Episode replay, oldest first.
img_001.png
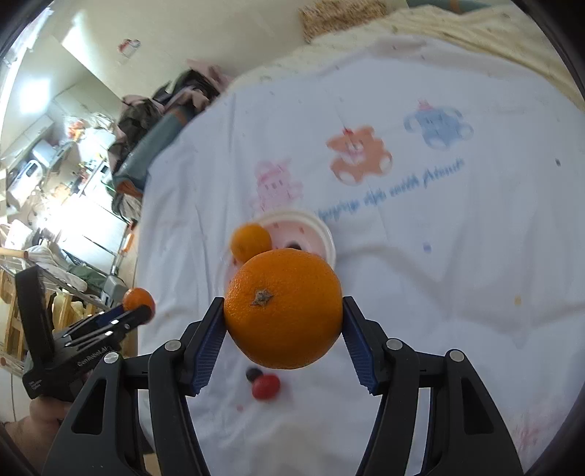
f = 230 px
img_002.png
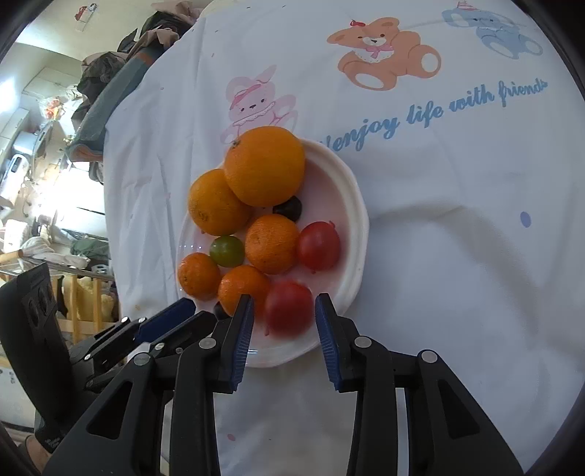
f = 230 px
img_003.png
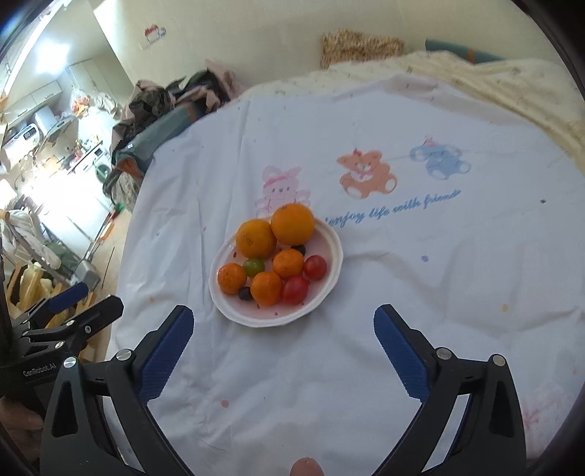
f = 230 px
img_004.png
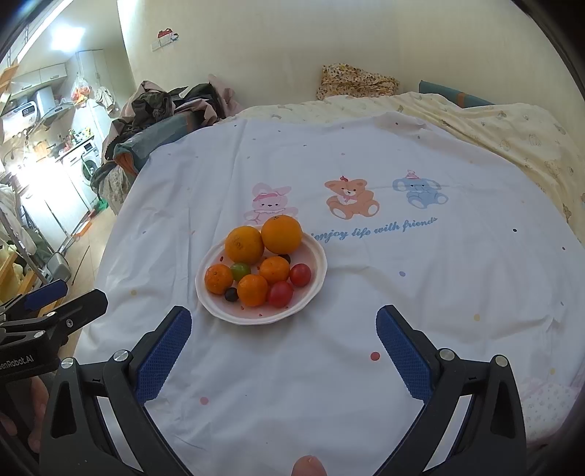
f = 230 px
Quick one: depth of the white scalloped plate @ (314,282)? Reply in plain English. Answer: 11.8 inches or so.
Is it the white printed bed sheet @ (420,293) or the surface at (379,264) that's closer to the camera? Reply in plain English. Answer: Pretty sure it's the white printed bed sheet @ (420,293).
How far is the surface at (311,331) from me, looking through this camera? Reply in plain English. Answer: 10.1 inches.
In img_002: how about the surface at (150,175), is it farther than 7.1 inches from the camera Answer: Yep
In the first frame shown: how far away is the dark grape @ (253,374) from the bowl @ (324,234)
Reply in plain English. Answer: Just about 8.0 inches.
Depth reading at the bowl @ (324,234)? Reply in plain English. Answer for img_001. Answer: Maybe 11.6 inches.
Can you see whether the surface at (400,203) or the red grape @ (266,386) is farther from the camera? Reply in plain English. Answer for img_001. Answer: The surface at (400,203) is the more distant one.
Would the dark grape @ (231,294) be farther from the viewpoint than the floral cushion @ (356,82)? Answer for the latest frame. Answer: Nope
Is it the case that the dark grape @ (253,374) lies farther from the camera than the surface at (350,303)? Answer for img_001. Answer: Yep
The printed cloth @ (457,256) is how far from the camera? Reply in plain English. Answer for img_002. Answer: 4.1 inches, roughly.
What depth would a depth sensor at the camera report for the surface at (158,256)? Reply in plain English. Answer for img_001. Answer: Approximately 18.5 inches.
